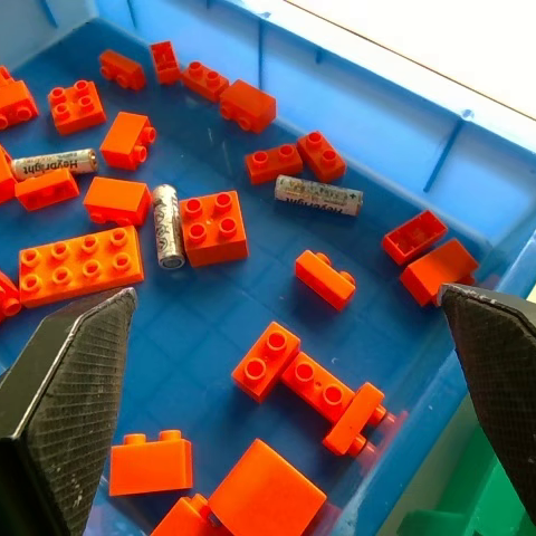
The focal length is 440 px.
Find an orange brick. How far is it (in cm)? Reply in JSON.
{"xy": [99, 261], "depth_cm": 22.5}
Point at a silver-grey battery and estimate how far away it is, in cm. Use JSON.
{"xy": [303, 192], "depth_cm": 24.0}
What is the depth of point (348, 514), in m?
0.129
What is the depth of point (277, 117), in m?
0.274
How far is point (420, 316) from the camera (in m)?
0.214
